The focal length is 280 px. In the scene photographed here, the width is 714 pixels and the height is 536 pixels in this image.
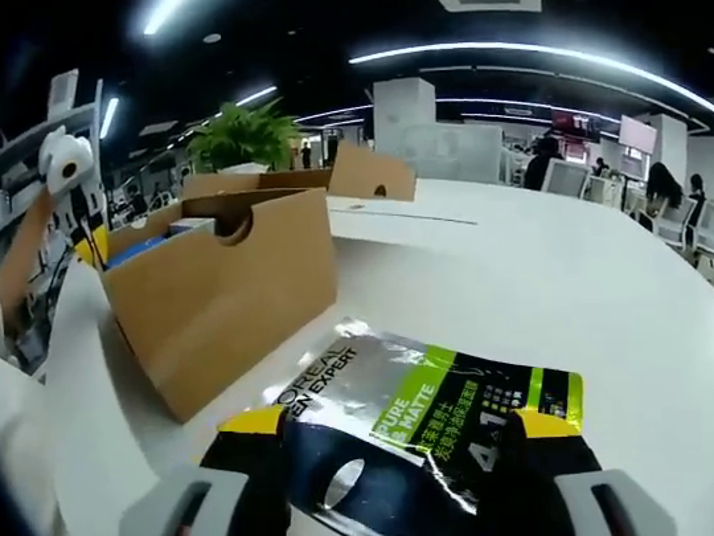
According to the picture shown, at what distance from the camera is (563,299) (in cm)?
19.6

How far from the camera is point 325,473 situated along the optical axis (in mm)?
93

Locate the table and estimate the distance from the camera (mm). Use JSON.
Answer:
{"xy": [581, 283], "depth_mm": 217}

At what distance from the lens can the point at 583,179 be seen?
168.7 centimetres

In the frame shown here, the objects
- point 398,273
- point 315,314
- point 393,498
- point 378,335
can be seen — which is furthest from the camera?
point 398,273

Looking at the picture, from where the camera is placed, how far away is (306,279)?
197 mm

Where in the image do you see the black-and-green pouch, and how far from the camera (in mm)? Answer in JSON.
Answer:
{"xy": [438, 422], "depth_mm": 112}

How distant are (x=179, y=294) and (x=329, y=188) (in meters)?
0.132

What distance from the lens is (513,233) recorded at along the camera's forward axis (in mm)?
371

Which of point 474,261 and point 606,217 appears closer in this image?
point 474,261

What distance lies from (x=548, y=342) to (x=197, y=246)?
221 millimetres

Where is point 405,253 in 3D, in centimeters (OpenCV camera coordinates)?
(5.6, -1.7, 31.9)

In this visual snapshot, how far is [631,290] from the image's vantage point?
191 millimetres

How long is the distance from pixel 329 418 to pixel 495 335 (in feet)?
0.399

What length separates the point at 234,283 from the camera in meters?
0.146

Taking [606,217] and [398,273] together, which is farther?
[606,217]

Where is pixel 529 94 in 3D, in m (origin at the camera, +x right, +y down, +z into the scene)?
(2.806, -3.094, 3.414)

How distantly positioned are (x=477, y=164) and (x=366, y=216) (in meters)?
0.736

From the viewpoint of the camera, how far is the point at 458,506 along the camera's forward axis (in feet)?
0.237
